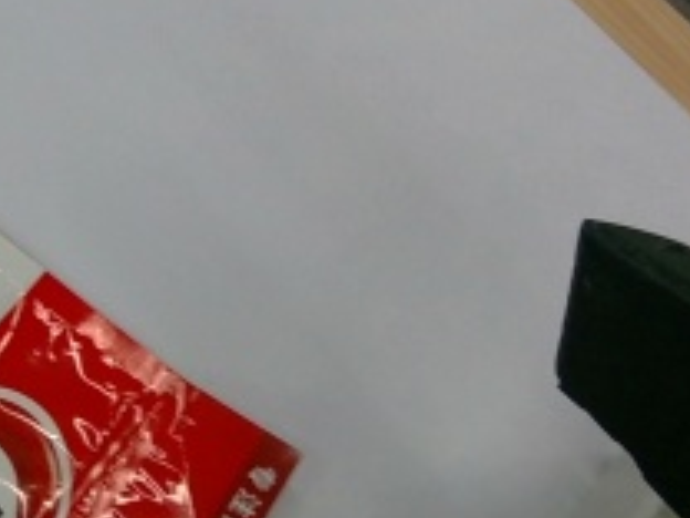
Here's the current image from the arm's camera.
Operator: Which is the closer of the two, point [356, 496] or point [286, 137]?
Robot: point [356, 496]
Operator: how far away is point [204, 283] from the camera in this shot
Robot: ~246 mm
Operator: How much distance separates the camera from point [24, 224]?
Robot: ~227 mm
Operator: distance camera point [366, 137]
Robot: ~296 mm
